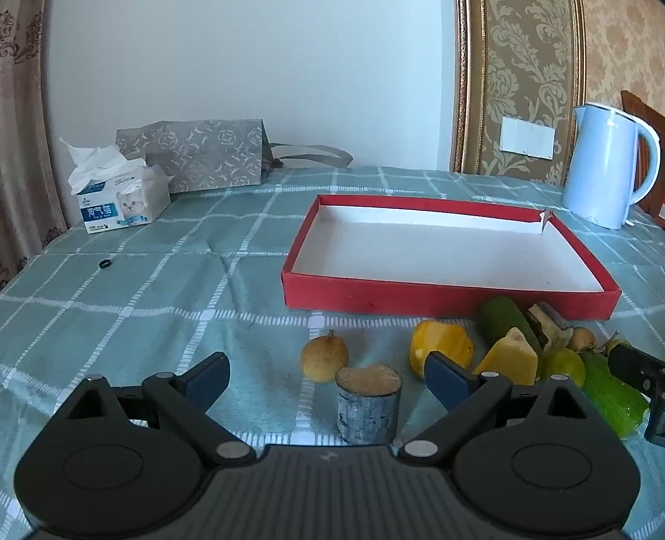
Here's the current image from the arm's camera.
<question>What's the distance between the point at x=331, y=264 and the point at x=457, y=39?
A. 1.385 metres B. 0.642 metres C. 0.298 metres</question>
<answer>B</answer>
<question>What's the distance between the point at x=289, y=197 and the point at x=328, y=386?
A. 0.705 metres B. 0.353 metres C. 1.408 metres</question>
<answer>B</answer>
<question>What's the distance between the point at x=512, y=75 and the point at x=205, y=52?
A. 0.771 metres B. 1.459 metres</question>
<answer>A</answer>
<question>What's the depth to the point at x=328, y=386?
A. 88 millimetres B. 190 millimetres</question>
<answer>B</answer>
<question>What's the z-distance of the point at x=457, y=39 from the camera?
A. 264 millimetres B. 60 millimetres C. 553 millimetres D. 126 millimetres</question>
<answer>C</answer>
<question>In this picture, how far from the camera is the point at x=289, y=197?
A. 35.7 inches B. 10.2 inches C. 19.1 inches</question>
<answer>C</answer>
